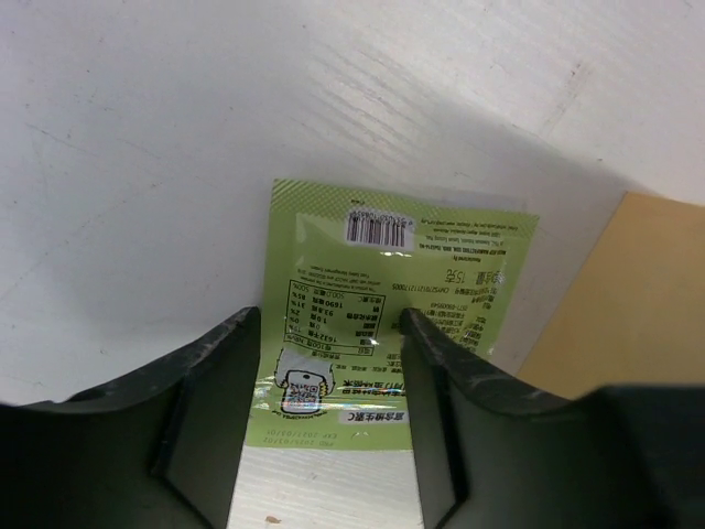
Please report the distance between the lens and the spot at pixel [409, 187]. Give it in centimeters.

13.6

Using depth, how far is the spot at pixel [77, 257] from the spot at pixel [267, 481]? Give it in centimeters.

11.3

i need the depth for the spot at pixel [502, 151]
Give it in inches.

5.4

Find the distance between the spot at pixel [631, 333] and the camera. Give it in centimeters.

14.0

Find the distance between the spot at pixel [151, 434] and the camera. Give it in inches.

2.5

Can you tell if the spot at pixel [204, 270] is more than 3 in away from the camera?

Yep

